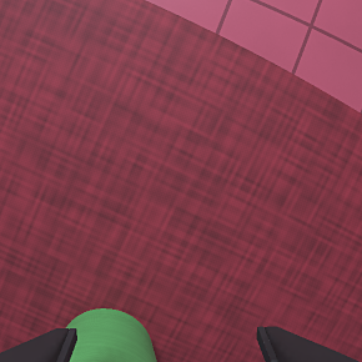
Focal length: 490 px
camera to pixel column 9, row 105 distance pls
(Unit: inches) Approx. 10.3 in
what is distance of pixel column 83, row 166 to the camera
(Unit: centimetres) Approx. 27.1 cm
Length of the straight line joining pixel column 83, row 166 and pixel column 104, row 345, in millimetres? Approx. 100 mm
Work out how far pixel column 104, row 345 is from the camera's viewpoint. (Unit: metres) Approx. 0.227 m
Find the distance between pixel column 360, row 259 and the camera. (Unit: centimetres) Approx. 29.0 cm
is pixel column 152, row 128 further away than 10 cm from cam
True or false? True
